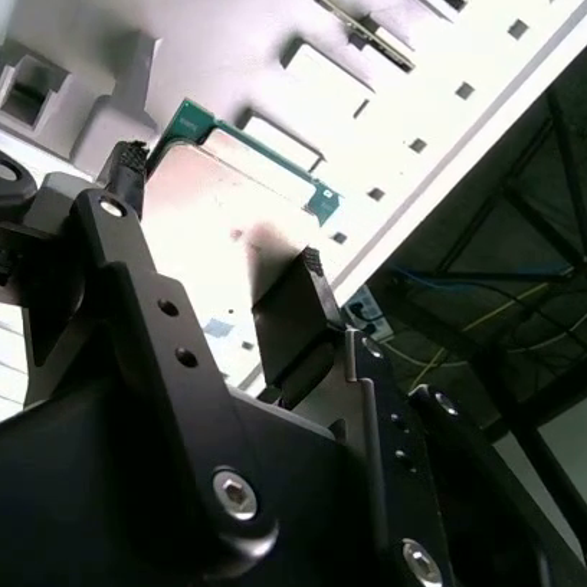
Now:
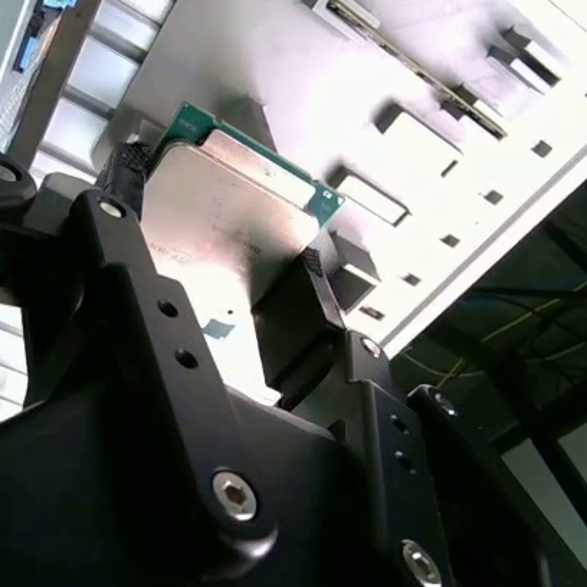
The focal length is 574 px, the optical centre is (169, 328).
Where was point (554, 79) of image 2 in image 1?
[460, 3]
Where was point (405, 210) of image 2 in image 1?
[319, 157]
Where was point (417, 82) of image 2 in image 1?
[321, 13]
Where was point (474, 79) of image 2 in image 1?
[381, 9]
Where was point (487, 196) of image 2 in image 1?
[411, 145]
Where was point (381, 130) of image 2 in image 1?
[284, 65]
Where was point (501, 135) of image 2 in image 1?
[409, 68]
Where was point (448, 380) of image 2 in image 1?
[429, 370]
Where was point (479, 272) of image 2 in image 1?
[409, 229]
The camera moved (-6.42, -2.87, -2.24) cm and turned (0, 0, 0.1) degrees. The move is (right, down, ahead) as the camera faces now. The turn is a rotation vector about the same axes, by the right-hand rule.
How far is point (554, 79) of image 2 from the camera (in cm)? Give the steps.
Match in image 1: (460, 3)
Lens distortion: too large to triangulate
Depth ~ 31.4 cm
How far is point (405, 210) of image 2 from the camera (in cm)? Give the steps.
Match in image 1: (319, 157)
Lens distortion: small
With the camera's turn undone = (319, 157) rotated by (0, 0, -0.1) degrees = (319, 157)
Parallax in x = 319 - 405 = -86 px
Pixels from centre = 319 - 169 = 150 px
Depth = (focal length * move right - pixels from centre * move ahead) / parallax = (574 * (-6.42) - 150 * (-2.24)) / (-86) = (-3685.08 - (-336)) / (-86) = -3349.08 / (-86) = 38.9 cm
